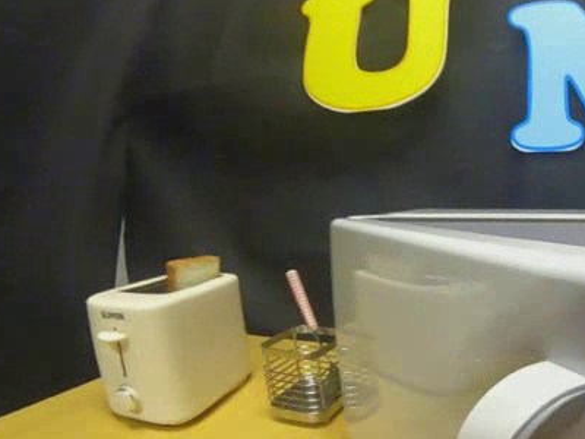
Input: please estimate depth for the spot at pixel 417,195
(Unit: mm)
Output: roughly 745 mm
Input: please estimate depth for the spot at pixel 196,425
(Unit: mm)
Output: roughly 503 mm
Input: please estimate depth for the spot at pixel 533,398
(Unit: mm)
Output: roughly 103 mm
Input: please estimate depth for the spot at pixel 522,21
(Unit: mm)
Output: roughly 655 mm
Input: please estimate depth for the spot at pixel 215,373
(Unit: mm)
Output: roughly 566 mm
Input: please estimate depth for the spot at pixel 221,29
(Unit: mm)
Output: roughly 983 mm
